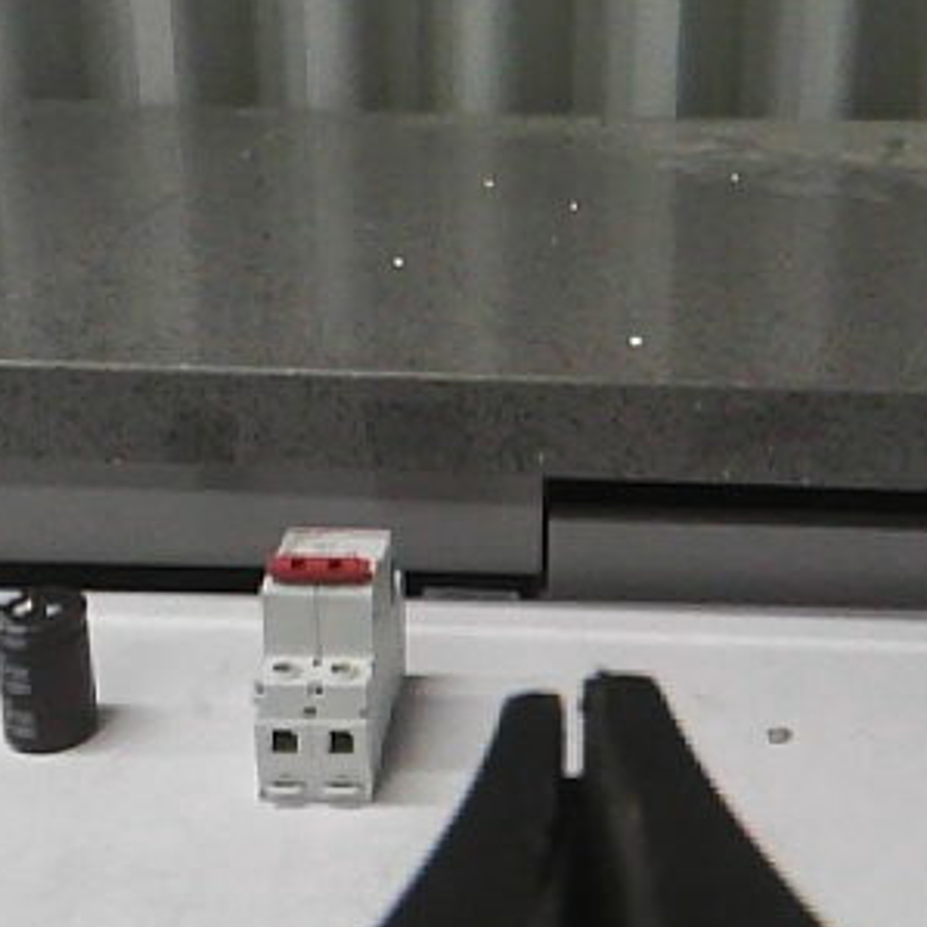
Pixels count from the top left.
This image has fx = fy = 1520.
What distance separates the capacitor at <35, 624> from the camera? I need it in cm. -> Roughly 48.2 cm from the viewpoint.
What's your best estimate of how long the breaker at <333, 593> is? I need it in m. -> Estimated 0.085 m.
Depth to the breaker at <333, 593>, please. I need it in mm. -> Roughly 466 mm.
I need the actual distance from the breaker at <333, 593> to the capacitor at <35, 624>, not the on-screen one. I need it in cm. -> Around 9.8 cm.
